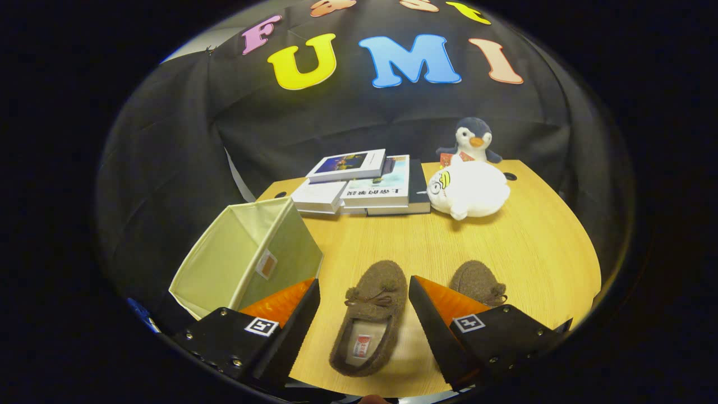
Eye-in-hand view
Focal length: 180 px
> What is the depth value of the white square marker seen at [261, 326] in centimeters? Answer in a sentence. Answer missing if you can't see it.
The image puts the white square marker seen at [261, 326] at a depth of 5.8 centimetres.
